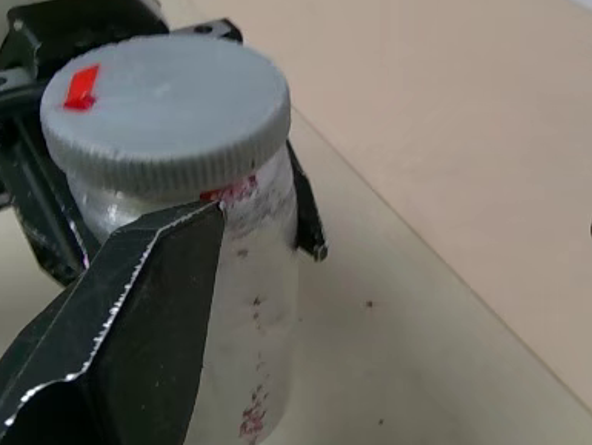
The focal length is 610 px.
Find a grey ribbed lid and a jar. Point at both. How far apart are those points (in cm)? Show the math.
Grey ribbed lid: at (189, 111), depth ≈ 11.7 cm
Jar: at (154, 122), depth ≈ 11.3 cm
Offset in the image plane ≈ 0.6 cm
Depth offset = 11.7 - 11.3 = 0.4 cm
Distance = √(offset in the image plane² + depth offset²) = √(0.6² + 0.4²) = 0.7 cm
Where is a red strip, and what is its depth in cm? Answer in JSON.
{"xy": [80, 99], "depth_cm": 11.7}
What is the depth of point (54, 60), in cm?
15.4
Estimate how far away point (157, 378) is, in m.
0.071
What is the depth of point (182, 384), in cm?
8.0
